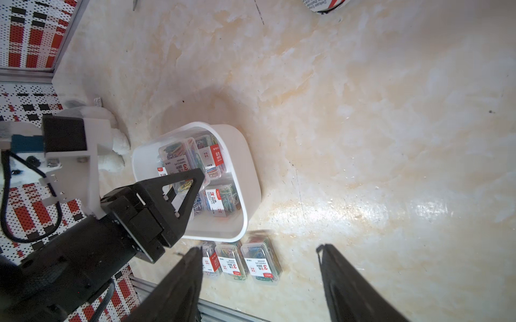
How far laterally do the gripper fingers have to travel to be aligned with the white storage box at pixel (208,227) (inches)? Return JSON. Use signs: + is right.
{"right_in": -3.5}
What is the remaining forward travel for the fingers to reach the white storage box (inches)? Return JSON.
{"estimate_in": 6.4}
